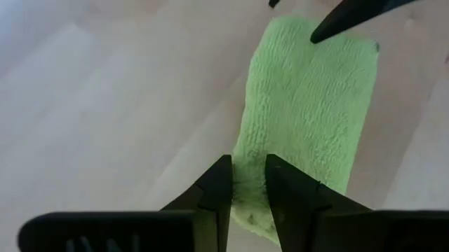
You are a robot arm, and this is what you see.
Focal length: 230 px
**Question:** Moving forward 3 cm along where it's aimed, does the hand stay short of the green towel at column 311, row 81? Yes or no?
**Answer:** yes

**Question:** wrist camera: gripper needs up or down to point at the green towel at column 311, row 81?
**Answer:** up

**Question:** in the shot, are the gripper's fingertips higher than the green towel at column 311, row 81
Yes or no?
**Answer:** no

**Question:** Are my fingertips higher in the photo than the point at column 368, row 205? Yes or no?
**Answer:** yes

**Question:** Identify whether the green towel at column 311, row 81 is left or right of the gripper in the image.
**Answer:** right

